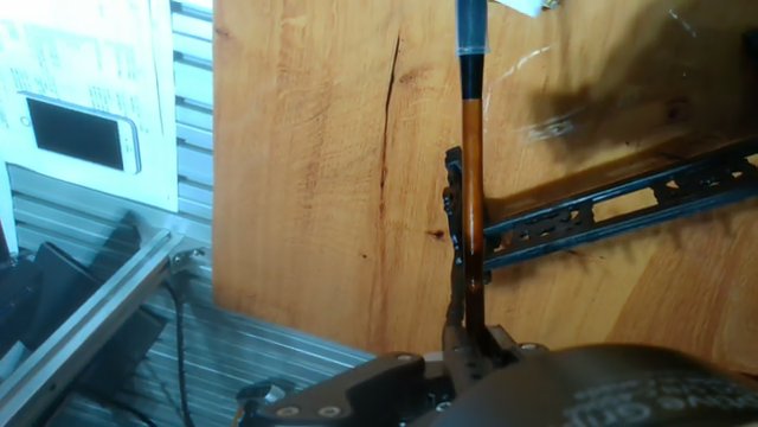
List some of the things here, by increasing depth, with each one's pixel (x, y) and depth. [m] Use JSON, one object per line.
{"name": "black metal bracket", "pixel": [723, 177], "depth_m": 0.352}
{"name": "white printed paper", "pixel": [114, 57], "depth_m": 0.521}
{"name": "white smartphone", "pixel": [88, 134], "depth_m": 0.574}

